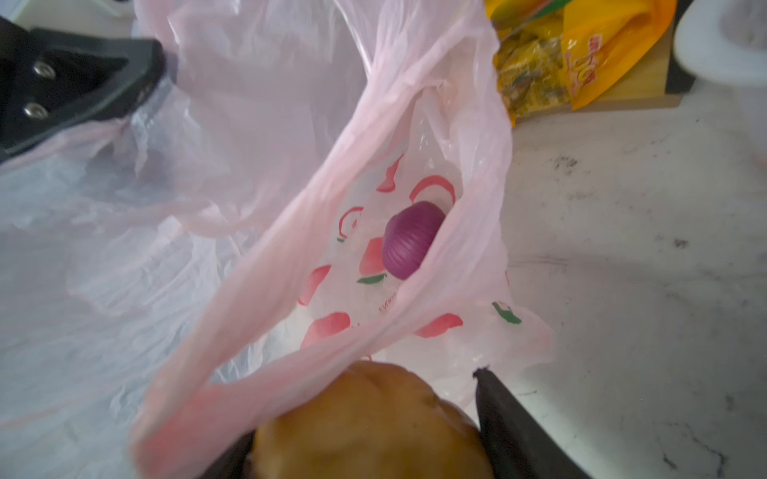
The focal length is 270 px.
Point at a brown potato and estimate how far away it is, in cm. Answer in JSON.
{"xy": [370, 427], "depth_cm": 6.4}
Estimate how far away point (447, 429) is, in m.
0.070
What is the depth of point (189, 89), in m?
0.120
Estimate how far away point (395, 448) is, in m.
0.063
